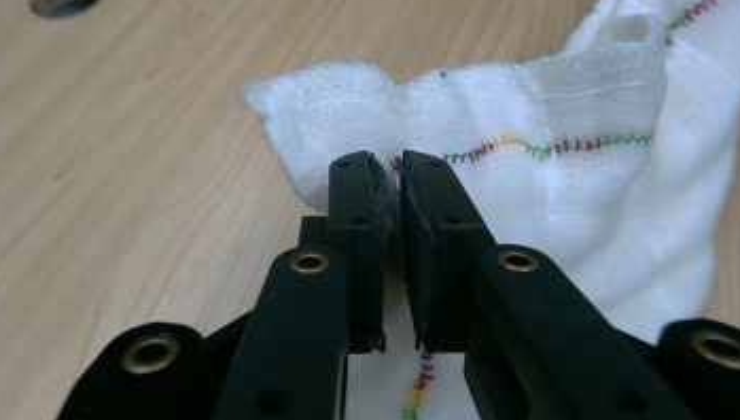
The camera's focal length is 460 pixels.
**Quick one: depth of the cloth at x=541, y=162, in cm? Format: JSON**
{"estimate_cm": 13.3}

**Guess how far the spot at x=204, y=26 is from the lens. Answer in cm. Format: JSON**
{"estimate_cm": 28.7}

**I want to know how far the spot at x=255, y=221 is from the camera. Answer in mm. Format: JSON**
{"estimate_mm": 214}

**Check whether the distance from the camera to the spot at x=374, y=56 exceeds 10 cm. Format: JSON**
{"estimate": true}

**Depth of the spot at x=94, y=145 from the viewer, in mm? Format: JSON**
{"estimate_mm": 237}

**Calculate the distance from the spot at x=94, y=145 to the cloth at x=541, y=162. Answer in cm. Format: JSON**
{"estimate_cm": 22.2}

